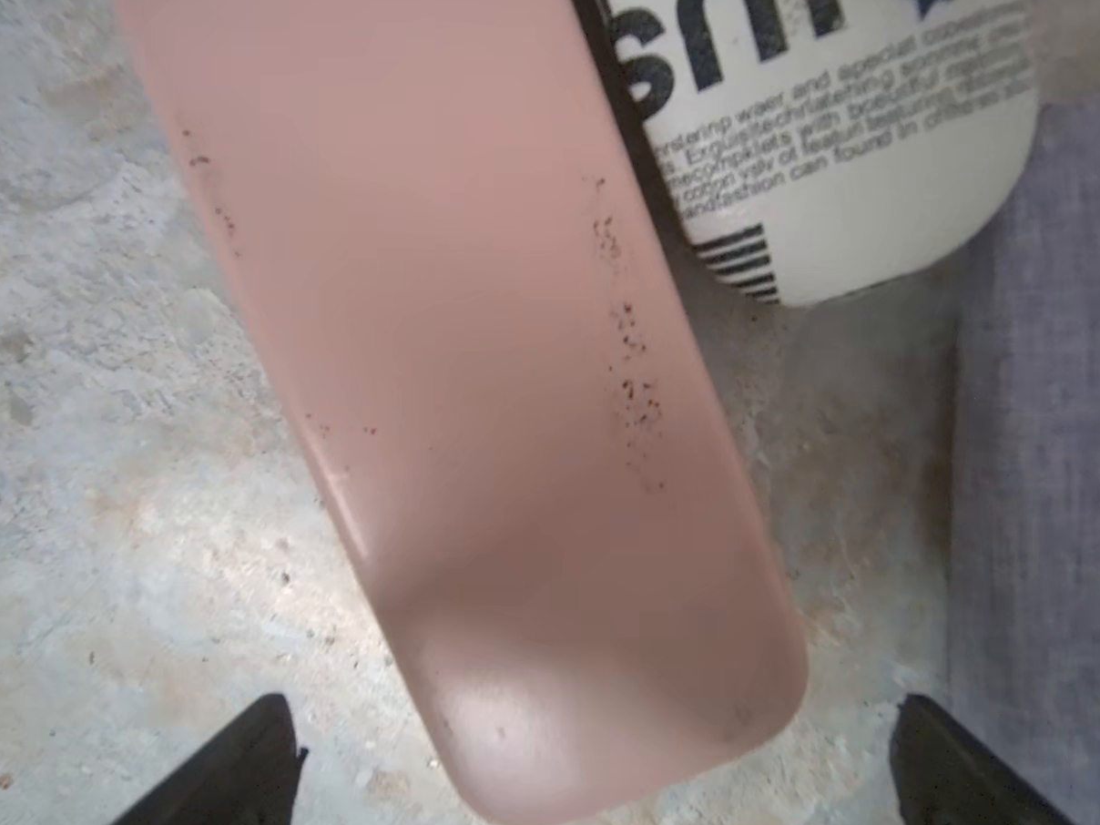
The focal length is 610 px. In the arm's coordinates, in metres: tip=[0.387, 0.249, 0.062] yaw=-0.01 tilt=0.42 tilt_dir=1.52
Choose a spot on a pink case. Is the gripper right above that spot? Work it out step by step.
Pink case: at (346, 12)
Going straight down, the gripper lands at: (585, 682)
Offset right in the image ≈ -0.039 m
Offset up in the image ≈ 0.104 m
Image right, in the arm's axes = (cos(yaw), sin(yaw)) = (cos(-0.01), sin(-0.01)) = (1.000, -0.010)
Image up, in the arm's axes = (-sin(yaw), cos(yaw)) = (0.010, 1.000)
Move = offset right × image right + offset up × image up = -0.039 × (1.000, -0.010) + 0.104 × (0.010, 1.000) = (-0.038, 0.104) m
Target = tip + move = (0.387, 0.249) + (-0.038, 0.104) = (0.349, 0.353) m
Length of the move = √((-0.038)² + 0.104²) = 0.111 m
Lined up (within 0.02 m)? 0.111 ≥ 0.02, so no
